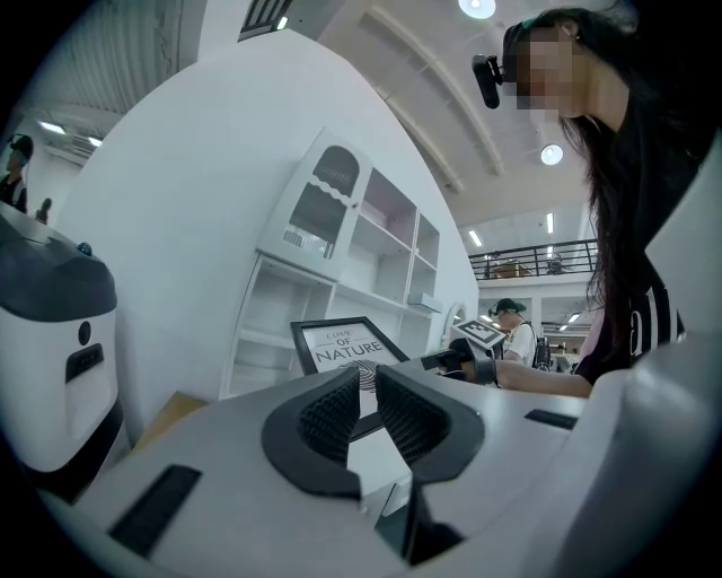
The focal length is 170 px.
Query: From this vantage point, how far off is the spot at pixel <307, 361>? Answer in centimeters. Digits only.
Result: 23.0
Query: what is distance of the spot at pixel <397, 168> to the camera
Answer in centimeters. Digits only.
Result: 131.0
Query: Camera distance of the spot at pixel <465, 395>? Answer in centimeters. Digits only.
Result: 6.5
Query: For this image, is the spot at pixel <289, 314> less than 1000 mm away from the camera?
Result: yes
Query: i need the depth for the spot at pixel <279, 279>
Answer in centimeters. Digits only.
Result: 71.9
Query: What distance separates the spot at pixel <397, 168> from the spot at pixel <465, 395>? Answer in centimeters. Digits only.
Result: 167.7
